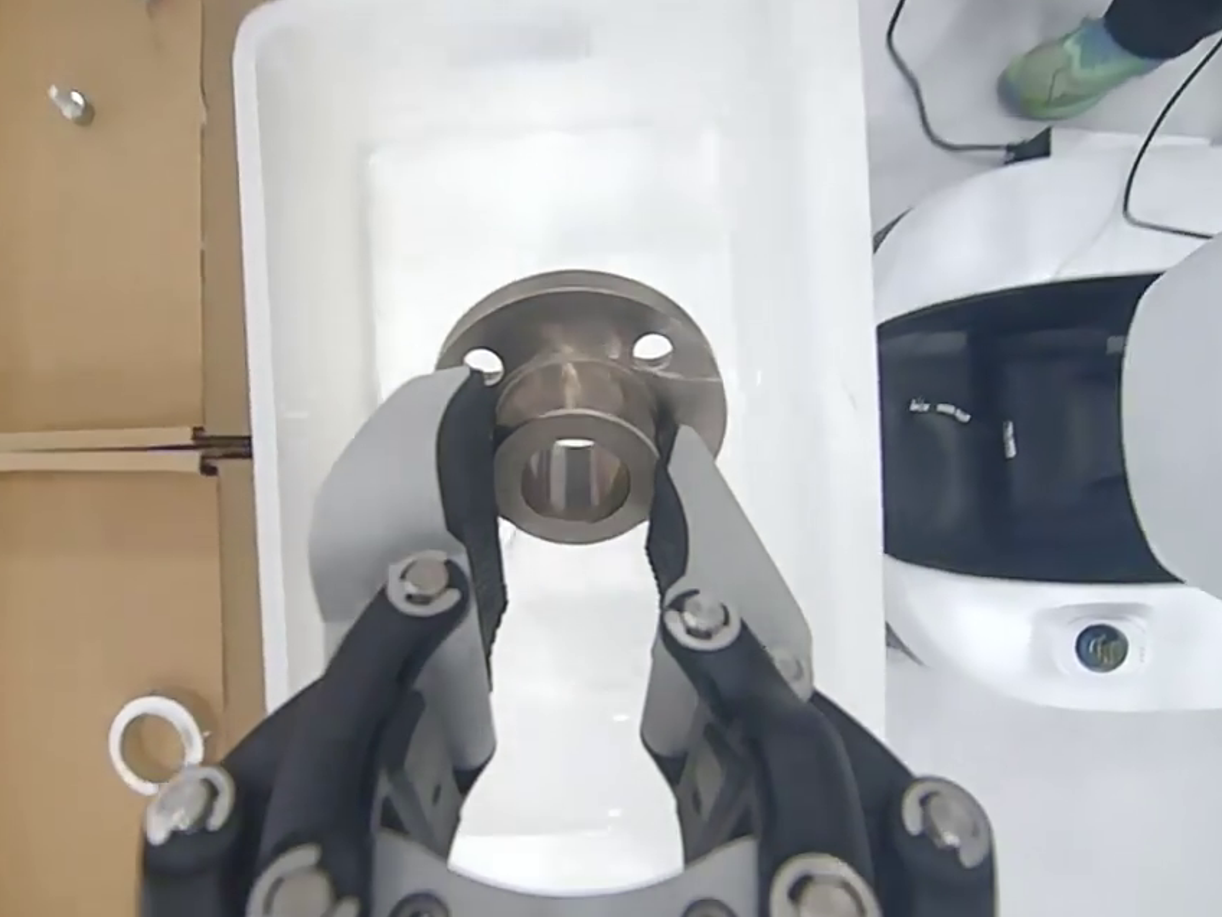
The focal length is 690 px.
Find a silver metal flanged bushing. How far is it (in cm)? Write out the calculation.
Pixel: (588, 361)
Endpoints: (496, 437), (711, 349)
Size in the image = √((711 - 496)² + (437 - 349)²) = 232 px
Actual size ≈ 4.0 cm
Distance from the camera = focal length · actual size / size in the image = 690 · 4.0 / 232 = 11.9 cm
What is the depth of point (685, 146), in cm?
32.6
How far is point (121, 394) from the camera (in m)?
0.34
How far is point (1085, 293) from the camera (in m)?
0.67
